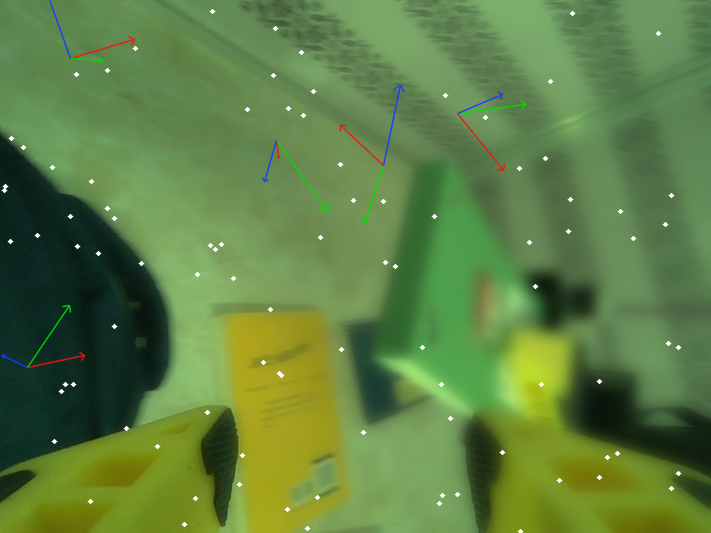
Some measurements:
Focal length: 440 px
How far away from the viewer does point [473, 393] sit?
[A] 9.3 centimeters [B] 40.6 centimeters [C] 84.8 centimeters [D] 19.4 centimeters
D
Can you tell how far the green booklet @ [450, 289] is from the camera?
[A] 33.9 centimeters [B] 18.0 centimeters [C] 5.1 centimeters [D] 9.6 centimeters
B
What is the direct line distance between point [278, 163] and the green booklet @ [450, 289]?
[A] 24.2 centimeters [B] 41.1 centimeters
B
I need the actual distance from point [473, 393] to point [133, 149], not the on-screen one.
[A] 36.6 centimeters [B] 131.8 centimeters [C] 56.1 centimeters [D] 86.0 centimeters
A
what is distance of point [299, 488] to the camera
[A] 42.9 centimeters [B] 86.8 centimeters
A
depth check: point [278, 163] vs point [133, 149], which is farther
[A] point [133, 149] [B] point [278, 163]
B
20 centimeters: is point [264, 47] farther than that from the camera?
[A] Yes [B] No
A
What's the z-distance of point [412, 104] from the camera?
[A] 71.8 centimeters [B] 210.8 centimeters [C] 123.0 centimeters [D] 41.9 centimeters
A
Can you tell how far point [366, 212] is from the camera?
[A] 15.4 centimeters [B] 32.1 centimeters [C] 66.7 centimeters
C
